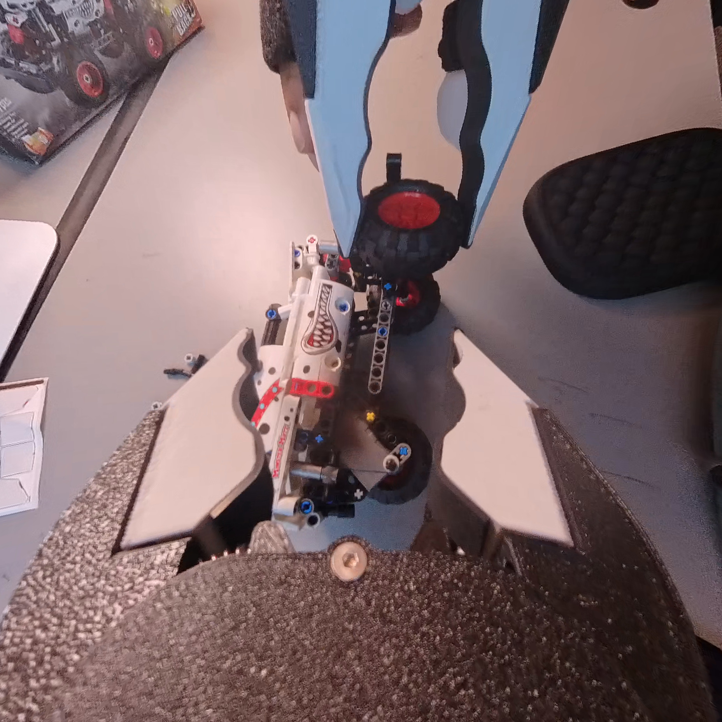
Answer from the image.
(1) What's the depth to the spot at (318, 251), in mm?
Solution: Close to 188 millimetres.
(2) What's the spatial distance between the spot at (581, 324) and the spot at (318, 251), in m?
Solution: It comes to 0.206 metres.
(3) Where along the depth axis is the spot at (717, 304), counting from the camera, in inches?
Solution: About 9.3 inches from the camera.
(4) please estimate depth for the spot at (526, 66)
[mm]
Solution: That's 124 millimetres.
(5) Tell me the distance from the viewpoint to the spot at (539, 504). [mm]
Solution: 65 millimetres from the camera.
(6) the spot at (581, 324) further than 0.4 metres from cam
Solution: No.
